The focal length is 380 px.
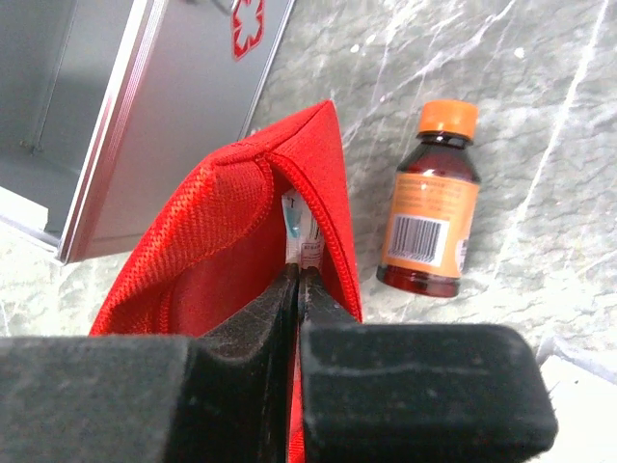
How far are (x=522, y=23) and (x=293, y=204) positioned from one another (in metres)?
0.181

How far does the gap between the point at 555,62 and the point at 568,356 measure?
0.167 meters

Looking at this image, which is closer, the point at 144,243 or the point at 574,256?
the point at 144,243

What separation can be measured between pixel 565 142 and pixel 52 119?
13.28 inches

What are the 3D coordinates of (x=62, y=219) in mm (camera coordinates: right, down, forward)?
(-107, -4, 159)

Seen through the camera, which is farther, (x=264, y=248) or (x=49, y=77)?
(x=49, y=77)

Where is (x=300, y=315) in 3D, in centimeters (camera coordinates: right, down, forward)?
(-0.4, 2.2, 9.4)

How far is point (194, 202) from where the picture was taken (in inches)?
3.55

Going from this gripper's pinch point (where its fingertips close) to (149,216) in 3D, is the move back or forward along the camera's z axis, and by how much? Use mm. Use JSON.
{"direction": "forward", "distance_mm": 31}

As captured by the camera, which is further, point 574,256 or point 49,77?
point 49,77

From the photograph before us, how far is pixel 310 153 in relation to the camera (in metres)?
0.129

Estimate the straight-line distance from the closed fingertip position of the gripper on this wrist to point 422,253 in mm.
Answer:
68

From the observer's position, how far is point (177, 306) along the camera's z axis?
12.2cm

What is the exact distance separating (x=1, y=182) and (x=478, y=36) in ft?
0.837

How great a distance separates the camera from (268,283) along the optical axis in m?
0.151

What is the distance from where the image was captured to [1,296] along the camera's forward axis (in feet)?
0.968

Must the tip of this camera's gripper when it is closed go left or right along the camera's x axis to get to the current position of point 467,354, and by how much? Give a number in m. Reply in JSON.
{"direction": "right", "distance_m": 0.016}

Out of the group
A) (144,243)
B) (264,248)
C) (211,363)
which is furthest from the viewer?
(264,248)

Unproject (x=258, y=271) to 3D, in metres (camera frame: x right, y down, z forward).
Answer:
(-0.022, 0.016, 0.144)

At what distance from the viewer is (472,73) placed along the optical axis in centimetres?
21.8

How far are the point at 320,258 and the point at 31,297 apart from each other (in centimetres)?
26.9

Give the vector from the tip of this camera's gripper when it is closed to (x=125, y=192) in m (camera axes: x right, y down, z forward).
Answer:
(-0.076, -0.032, 0.007)

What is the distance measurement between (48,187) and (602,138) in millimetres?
300

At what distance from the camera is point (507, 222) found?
21.9 cm

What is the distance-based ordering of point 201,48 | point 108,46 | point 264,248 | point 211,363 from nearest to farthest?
point 211,363
point 264,248
point 201,48
point 108,46

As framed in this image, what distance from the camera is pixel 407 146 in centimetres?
22.7

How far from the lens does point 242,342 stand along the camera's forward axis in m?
0.076
